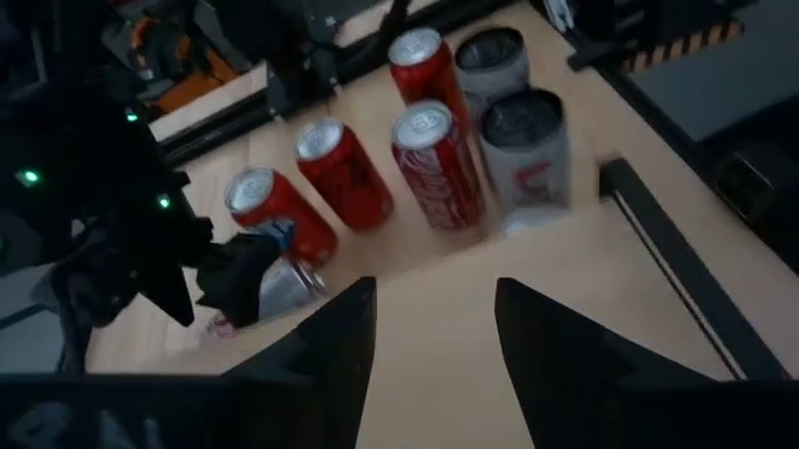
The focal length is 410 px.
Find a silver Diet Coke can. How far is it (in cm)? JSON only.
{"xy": [492, 62], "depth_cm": 29.7}
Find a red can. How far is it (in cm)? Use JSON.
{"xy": [265, 201], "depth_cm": 37.2}
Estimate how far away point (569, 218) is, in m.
0.23
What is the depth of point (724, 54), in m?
1.42
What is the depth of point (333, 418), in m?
0.07
